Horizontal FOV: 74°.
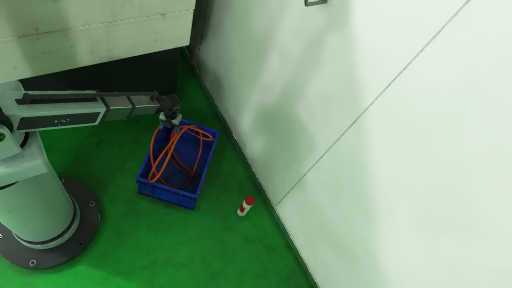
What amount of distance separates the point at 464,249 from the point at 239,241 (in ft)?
4.030

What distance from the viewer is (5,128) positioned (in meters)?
0.953

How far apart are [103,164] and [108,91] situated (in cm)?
43.8

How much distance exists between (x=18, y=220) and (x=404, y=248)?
4.862ft

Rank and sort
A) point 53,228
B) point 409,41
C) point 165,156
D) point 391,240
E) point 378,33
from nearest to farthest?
point 409,41, point 378,33, point 391,240, point 53,228, point 165,156

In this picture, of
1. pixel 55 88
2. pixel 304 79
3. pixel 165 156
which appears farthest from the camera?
pixel 165 156

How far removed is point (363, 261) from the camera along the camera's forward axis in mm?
1506

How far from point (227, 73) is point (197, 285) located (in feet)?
3.996

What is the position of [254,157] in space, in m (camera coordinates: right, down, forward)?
(-0.009, 0.084, 2.122)

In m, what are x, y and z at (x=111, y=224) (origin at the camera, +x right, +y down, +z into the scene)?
(-0.789, 0.440, 1.861)

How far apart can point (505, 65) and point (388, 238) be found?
2.507ft

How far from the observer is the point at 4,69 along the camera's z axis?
1.448m

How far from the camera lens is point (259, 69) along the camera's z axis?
1736 mm

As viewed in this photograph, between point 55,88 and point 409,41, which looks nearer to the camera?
point 409,41

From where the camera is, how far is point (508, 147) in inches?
33.33

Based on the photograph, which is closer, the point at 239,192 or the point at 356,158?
the point at 356,158

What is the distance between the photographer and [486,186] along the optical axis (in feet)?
3.037

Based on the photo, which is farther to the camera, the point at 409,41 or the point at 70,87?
the point at 70,87

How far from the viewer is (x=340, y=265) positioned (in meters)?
1.677

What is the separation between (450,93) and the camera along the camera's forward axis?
0.928 metres

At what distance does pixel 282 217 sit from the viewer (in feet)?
6.746

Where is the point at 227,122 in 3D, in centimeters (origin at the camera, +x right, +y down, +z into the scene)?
(-19.3, -14.6, 230.9)

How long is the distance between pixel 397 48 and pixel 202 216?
142.8 cm
